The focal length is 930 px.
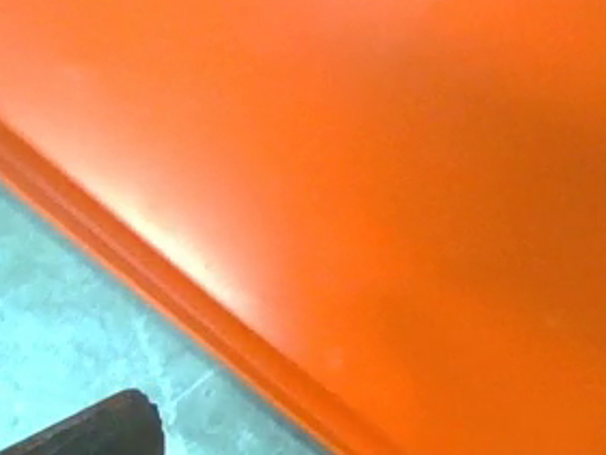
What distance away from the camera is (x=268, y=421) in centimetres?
23.2

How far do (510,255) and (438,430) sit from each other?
0.05m

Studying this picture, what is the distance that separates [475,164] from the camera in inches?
8.92

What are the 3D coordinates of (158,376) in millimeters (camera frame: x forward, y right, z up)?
(234, -34, -37)

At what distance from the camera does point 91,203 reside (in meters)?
0.23

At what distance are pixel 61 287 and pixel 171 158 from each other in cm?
4.1

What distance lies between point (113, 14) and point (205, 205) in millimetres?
49

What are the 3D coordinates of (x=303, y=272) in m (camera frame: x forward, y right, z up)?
(0.230, 0.001, -0.011)

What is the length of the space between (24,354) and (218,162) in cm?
6.6

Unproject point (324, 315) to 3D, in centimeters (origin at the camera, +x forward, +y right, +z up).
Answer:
(23.0, 0.6, -2.2)

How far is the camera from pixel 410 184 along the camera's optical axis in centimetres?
22.8

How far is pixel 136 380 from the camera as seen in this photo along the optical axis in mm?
234

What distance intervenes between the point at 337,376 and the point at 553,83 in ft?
0.29

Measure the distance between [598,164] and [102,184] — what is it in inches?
4.72

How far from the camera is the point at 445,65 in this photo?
227 mm

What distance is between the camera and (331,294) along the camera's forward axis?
9.04 inches

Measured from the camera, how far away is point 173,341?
233 mm

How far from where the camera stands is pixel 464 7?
226mm
